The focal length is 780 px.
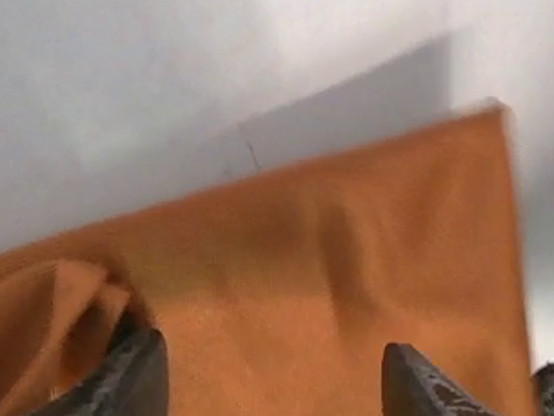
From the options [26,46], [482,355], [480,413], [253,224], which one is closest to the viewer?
[480,413]

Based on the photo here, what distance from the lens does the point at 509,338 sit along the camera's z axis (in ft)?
0.581

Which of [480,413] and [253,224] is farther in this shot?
[253,224]

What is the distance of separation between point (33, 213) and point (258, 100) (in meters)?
0.047

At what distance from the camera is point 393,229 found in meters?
0.162

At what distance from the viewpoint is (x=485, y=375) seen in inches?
6.94

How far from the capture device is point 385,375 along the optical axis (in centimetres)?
14.0

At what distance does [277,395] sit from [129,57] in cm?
7.7

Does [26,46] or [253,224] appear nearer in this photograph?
[26,46]

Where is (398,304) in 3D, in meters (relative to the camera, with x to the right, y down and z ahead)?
(0.026, 0.021, 0.166)

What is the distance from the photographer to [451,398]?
109mm

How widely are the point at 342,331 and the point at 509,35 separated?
0.078 metres

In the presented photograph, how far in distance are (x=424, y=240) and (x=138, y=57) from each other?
71 millimetres

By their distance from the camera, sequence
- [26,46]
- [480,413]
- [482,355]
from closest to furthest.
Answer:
[480,413] < [26,46] < [482,355]

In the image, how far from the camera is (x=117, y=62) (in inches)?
5.27

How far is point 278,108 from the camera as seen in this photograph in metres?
0.153

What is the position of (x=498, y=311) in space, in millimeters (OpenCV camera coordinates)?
(50, 24, 175)

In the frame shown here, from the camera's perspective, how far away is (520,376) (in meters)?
0.180

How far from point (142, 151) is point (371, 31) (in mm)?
54

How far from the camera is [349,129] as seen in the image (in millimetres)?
164

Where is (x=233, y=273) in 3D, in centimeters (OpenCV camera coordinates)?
(-0.8, 1.3, 15.1)

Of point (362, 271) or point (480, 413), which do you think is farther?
point (362, 271)
